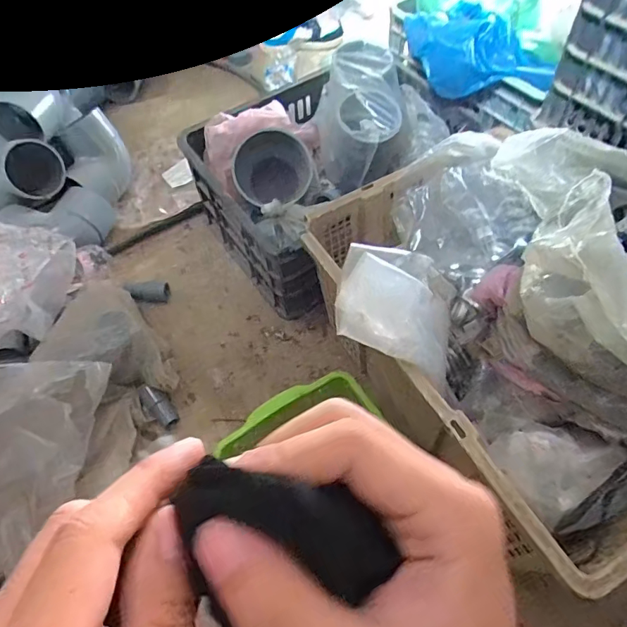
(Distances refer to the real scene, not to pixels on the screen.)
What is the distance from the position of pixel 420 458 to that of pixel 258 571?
55 mm

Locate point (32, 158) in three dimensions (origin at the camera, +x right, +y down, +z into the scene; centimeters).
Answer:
(-47.5, -26.2, 78.7)

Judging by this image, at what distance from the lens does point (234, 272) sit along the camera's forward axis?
86.2 cm

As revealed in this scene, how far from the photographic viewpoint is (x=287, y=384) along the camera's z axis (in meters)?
0.75

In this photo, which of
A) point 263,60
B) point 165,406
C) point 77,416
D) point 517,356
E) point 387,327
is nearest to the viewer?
point 387,327

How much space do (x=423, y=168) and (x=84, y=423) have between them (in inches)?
21.12

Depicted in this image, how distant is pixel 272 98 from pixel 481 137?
0.38m

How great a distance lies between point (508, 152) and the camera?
491 mm

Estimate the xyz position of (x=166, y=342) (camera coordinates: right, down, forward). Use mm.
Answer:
(-252, 49, 800)

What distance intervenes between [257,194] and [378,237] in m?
0.23

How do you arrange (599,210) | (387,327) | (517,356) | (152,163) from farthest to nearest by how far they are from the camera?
(152,163)
(517,356)
(387,327)
(599,210)

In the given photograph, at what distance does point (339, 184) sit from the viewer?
797 mm

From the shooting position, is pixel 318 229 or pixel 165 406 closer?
pixel 318 229

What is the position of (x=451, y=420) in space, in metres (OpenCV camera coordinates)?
(0.131, 0.101, 0.439)

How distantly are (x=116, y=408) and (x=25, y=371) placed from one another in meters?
0.14

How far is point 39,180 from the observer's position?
0.80 m

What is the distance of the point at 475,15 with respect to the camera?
2.371 ft

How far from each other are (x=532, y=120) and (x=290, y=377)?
1.708 feet

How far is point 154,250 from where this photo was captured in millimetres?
890

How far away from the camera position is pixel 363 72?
0.73 meters

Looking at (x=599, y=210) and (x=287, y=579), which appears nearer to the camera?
(x=287, y=579)

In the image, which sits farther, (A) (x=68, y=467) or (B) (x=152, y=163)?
(B) (x=152, y=163)

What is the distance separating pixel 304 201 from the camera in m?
0.78
